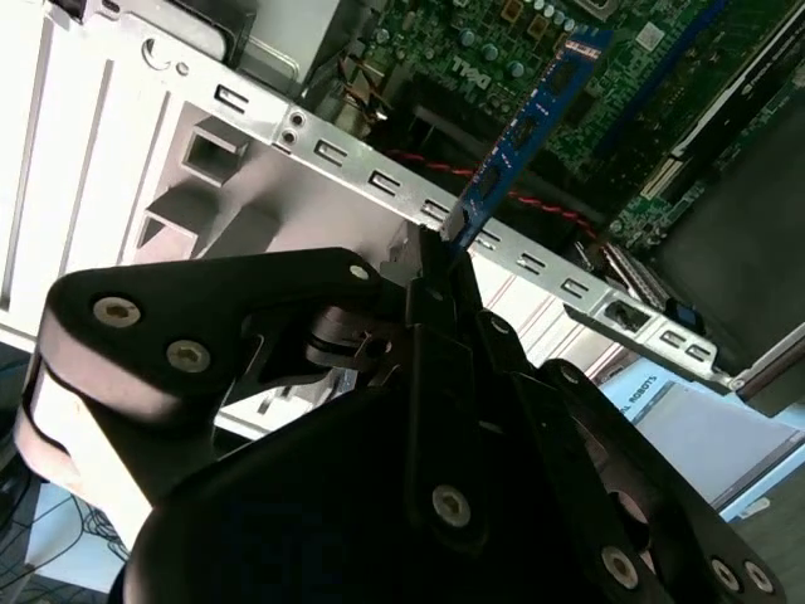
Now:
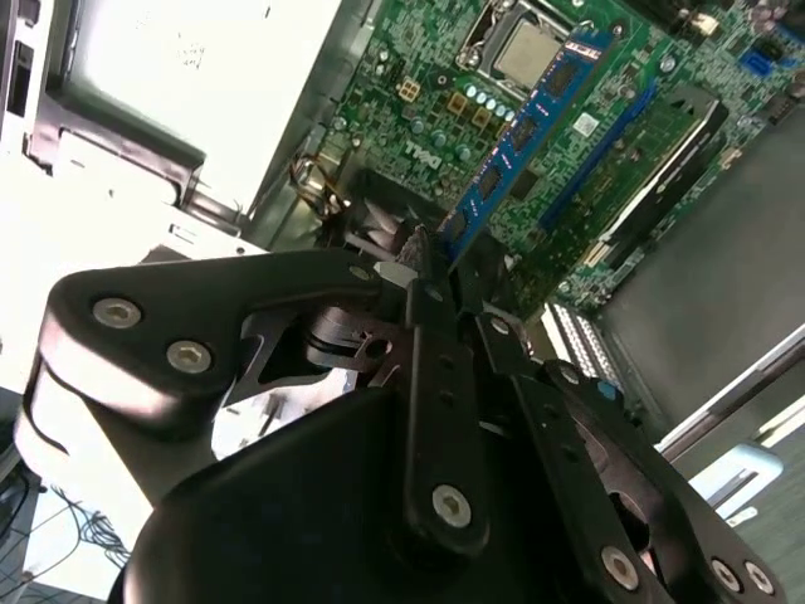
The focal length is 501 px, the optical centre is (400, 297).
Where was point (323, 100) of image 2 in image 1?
[364, 10]
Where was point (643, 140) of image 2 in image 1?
[723, 40]
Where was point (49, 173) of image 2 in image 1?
[78, 21]
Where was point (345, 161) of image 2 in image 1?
[389, 74]
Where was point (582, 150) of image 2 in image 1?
[645, 67]
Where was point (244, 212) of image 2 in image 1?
[300, 81]
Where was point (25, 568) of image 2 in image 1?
[27, 560]
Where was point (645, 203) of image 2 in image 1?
[730, 106]
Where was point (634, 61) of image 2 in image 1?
out of view
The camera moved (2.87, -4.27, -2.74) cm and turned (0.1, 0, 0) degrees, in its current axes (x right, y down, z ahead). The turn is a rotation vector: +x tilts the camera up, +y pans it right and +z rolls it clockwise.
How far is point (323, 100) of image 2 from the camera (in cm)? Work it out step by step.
Match in image 1: (364, 10)
Lens distortion: small
Without the rotation = (364, 10) rotated by (-0.1, 0, 0) degrees = (364, 11)
Parallax in y = 11 − 100 = -89 px
Pixels from centre = 11 − 297 = -286 px
Depth = (focal length × move down − pixels from centre × move ahead) / parallax = (501 × (-4.27) − (-286) × (-2.74)) / (-89) = (-2139.27 − 783.64) / (-89) = -2922.91 / (-89) = 32.8 cm
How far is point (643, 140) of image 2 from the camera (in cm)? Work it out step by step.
Match in image 1: (723, 40)
Lens distortion: small
Without the rotation = (723, 40) rotated by (-0.1, 0, 0) degrees = (723, 41)
Parallax in y = 41 − 140 = -99 px
Pixels from centre = 41 − 297 = -256 px
Depth = (focal length × move down − pixels from centre × move ahead) / parallax = (501 × (-4.27) − (-256) × (-2.74)) / (-99) = (-2139.27 − 701.44) / (-99) = -2840.71 / (-99) = 28.7 cm
